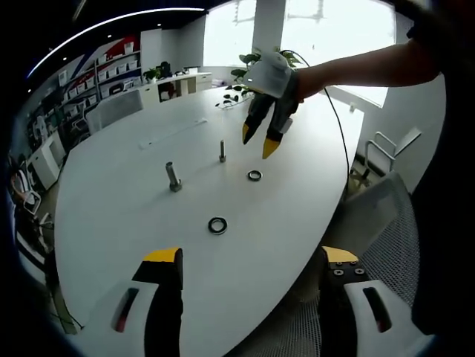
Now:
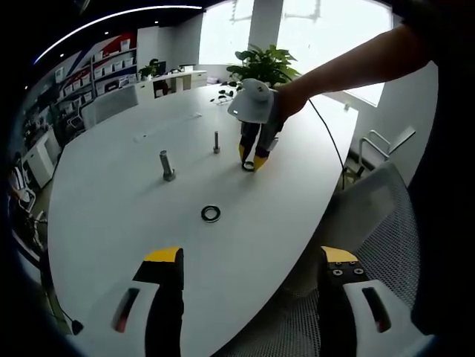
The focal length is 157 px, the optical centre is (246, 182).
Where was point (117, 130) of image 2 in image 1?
[122, 136]
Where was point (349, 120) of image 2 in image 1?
[356, 121]
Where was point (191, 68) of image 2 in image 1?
[195, 70]
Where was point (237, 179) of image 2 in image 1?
[244, 189]
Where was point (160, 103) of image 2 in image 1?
[165, 107]
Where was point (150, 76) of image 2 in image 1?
[154, 79]
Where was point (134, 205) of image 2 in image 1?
[142, 216]
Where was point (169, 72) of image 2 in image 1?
[174, 74]
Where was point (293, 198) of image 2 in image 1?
[299, 208]
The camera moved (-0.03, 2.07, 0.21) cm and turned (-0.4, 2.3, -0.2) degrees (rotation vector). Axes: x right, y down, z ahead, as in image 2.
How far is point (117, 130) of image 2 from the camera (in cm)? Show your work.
In image 1: (122, 136)
Lens distortion: too large to triangulate
Depth by eye: about 51.2 cm
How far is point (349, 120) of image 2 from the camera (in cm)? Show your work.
In image 1: (356, 121)
Lens distortion: too large to triangulate
Depth by eye: about 88.6 cm
